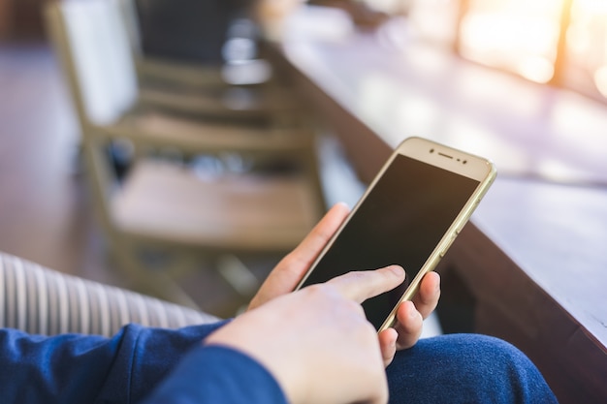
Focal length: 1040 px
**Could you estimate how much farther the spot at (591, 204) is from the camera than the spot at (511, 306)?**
~0.100 m

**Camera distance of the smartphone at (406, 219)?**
~0.619 m

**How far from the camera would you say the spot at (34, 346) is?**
~0.609 m

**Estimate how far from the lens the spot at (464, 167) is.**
~0.620 m

